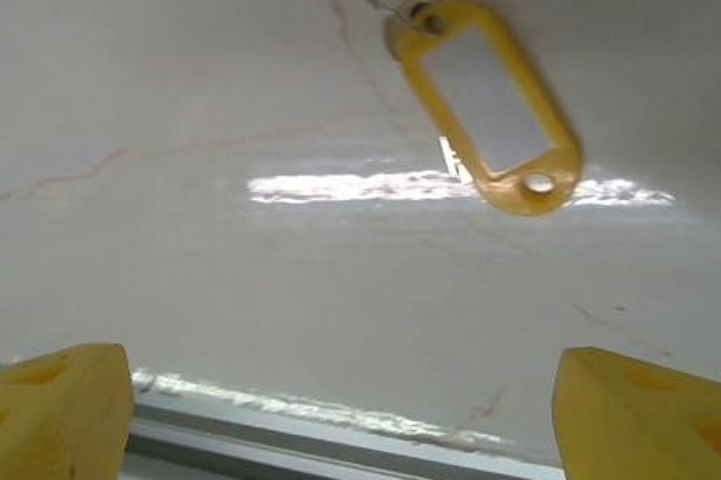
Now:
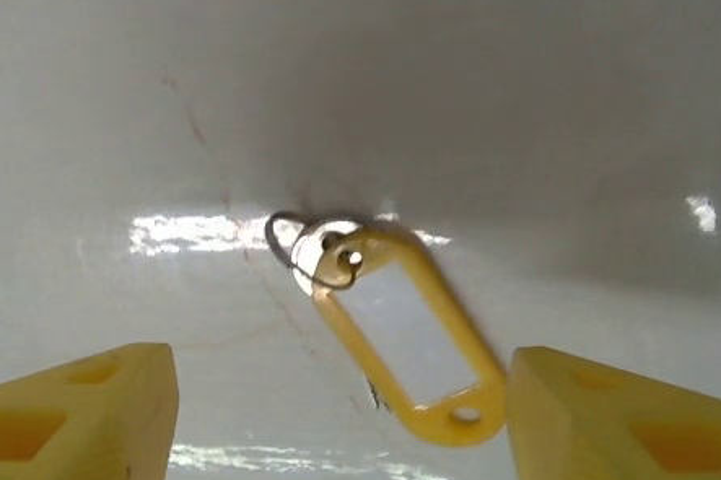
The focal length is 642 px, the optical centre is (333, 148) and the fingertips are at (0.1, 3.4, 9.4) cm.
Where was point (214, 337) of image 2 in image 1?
[311, 119]
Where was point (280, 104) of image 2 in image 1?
out of view
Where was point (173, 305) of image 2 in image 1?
[278, 89]
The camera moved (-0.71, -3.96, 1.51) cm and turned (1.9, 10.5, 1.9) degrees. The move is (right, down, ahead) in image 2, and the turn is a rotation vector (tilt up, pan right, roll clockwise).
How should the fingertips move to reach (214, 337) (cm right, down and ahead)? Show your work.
Match in image 1: (311, 119)
Lens distortion: small
Without the rotation = (311, 119) rotated by (-1.9, -10.5, -1.9) degrees = (191, 143)
Shift in y = 143 − 337 = -194 px
Pixels from centre = 143 − 148 = -5 px
Depth = (focal length × move down − pixels from centre × move ahead) / shift = (642 × (-3.96) − (-5) × 1.51) / (-194) = (-2542.32 − (-7.55)) / (-194) = -2534.77 / (-194) = 13.1 cm
Right of the camera = (x − centre x) × depth / focal length = (214 − 333) × 13.1 / 642 = -2.4 cm
Down from the camera = (y − centre y) × depth / focal length = (337 − 148) × 13.1 / 642 = 3.9 cm
Offset = (right, down, depth) − fingertips = (-2.4, 3.9, 13.1) − (0.1, 3.4, 9.4) = (-2.5, 0.5, 3.7) cm
Between the fingers? no
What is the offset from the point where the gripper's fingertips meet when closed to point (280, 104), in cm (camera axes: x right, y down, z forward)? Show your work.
Match in image 1: out of view, so can't triangulate
Estimated depth ≈ 10.9 cm
Right of the camera = (x − centre x) × depth / focal length = (280 − 333) × 10.9 / 642 = -0.9 cm
Down from the camera = (y − centre y) × depth / focal length = (104 − 148) × 10.9 / 642 = -0.7 cm
Offset = (right, down, depth) − fingertips = (-0.9, -0.7, 10.9) − (0.1, 3.4, 9.4) = (-1.0, -4.1, 1.5) cm
Between the fingers? no
